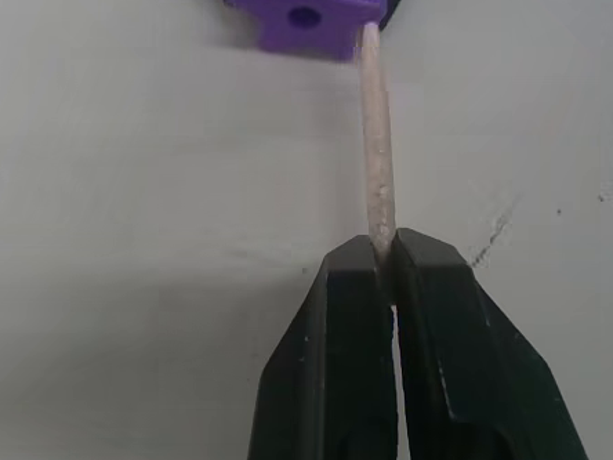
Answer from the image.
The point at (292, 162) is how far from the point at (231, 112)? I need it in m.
0.018 m
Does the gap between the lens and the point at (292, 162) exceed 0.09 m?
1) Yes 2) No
1
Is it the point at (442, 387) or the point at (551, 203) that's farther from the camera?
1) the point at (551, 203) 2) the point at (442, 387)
1
